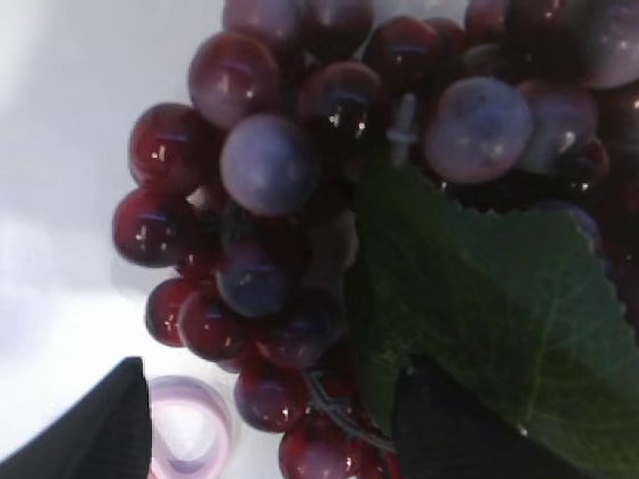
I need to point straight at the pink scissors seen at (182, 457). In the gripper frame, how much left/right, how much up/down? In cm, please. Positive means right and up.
-2.7, -5.6
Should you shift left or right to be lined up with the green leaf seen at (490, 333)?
right
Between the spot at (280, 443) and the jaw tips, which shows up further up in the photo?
The jaw tips.
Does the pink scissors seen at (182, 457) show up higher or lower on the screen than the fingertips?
Lower.
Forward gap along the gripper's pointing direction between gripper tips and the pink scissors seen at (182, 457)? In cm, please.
3.3
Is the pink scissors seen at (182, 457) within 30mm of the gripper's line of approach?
Nope.
